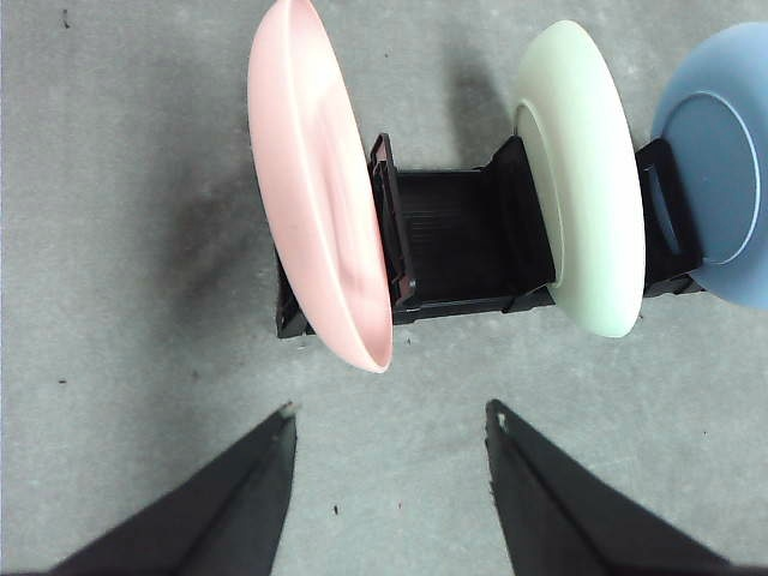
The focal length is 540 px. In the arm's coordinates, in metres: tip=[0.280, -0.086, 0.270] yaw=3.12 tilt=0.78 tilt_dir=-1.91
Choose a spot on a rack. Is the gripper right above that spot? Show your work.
Rack: at (451, 239)
Where the gripper would land: (277, 475)
Offset right in the picture ~ 0.118 m
Offset up in the picture ~ 0.174 m
Picture right, in the arm's axes = (cos(yaw), sin(yaw)) = (cos(3.12), sin(3.12)) = (-1.000, 0.022)
Picture up, in the arm's axes = (-sin(yaw), cos(yaw)) = (-0.022, -1.000)
Move = offset right * picture right + offset up * picture up = 0.118 * (-1.000, 0.022) + 0.174 * (-0.022, -1.000) = (-0.122, -0.171) m
Target = tip + move = (0.280, -0.086) + (-0.122, -0.171) = (0.158, -0.257) m
Length of the move = sqrt((-0.122)**2 + (-0.171)**2) = 0.210 m
Lined up (within 0.02 m)? 0.210 >= 0.02, so no
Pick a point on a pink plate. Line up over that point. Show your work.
Pink plate: at (318, 205)
Where the gripper would land: (277, 475)
Offset right in the picture ~ -0.012 m, ignoring height (the point only appears right of the landing spot because of the viewpoint)
Offset up in the picture ~ 0.089 m
Picture right, in the arm's axes = (cos(yaw), sin(yaw)) = (cos(3.12), sin(3.12)) = (-1.000, 0.022)
Picture up, in the arm's axes = (-sin(yaw), cos(yaw)) = (-0.022, -1.000)
Move = offset right * picture right + offset up * picture up = -0.012 * (-1.000, 0.022) + 0.089 * (-0.022, -1.000) = (0.010, -0.089) m
Target = tip + move = (0.280, -0.086) + (0.010, -0.089) = (0.290, -0.175) m
Length of the move = sqrt(0.010**2 + (-0.089)**2) = 0.090 m
Lined up already (within 0.02 m)? 0.090 >= 0.02, so no
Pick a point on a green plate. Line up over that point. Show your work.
Green plate: at (582, 180)
Where the gripper would land: (277, 475)
Offset right in the picture ~ 0.126 m
Offset up in the picture ~ 0.138 m
Picture right, in the arm's axes = (cos(yaw), sin(yaw)) = (cos(3.12), sin(3.12)) = (-1.000, 0.022)
Picture up, in the arm's axes = (-sin(yaw), cos(yaw)) = (-0.022, -1.000)
Move = offset right * picture right + offset up * picture up = 0.126 * (-1.000, 0.022) + 0.138 * (-0.022, -1.000) = (-0.129, -0.135) m
Target = tip + move = (0.280, -0.086) + (-0.129, -0.135) = (0.151, -0.221) m
Length of the move = sqrt((-0.129)**2 + (-0.135)**2) = 0.187 m
Lined up already (within 0.02 m)? 0.187 >= 0.02, so no
